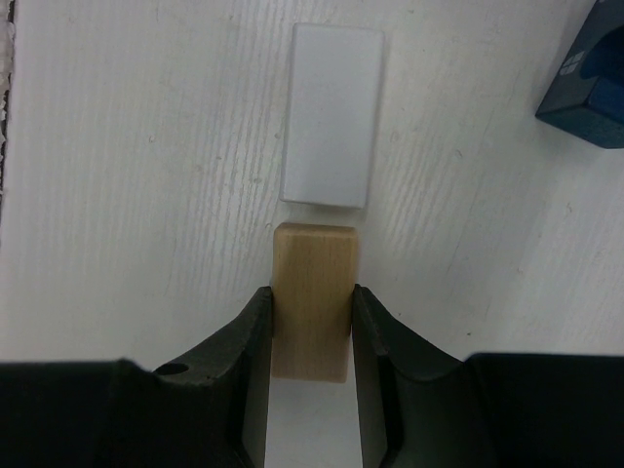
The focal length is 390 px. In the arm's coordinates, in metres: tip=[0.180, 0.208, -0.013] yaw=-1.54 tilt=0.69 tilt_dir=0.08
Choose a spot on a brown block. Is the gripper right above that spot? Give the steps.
Brown block: pixel (315, 257)
Where the gripper would land: (316, 286)
Offset right in the image ≈ 0.000 m
Offset up in the image ≈ 0.015 m
Image right, in the arm's axes = (cos(yaw), sin(yaw)) = (cos(-1.54), sin(-1.54)) = (0.031, -1.000)
Image up, in the arm's axes = (-sin(yaw), cos(yaw)) = (1.000, 0.031)
Move = offset right × image right + offset up × image up = 0.000 × (0.031, -1.000) + 0.015 × (1.000, 0.031) = (0.015, 0.000) m
Target = tip + move = (0.180, 0.208) + (0.015, 0.000) = (0.195, 0.208) m
Length of the move = √(0.015² + 0.000²) = 0.015 m
Lined up (within 0.02 m)? 0.015 < 0.02, so yes
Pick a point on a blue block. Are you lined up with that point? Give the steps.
Blue block: pixel (583, 101)
Where the gripper would land: (316, 286)
Offset right in the image ≈ 0.078 m
Offset up in the image ≈ 0.065 m
Image right, in the arm's axes = (cos(yaw), sin(yaw)) = (cos(-1.54), sin(-1.54)) = (0.031, -1.000)
Image up, in the arm's axes = (-sin(yaw), cos(yaw)) = (1.000, 0.031)
Move = offset right × image right + offset up × image up = 0.078 × (0.031, -1.000) + 0.065 × (1.000, 0.031) = (0.067, -0.076) m
Target = tip + move = (0.180, 0.208) + (0.067, -0.076) = (0.247, 0.132) m
Length of the move = √(0.067² + (-0.076)²) = 0.101 m
Lined up (within 0.02 m)? 0.101 ≥ 0.02, so no
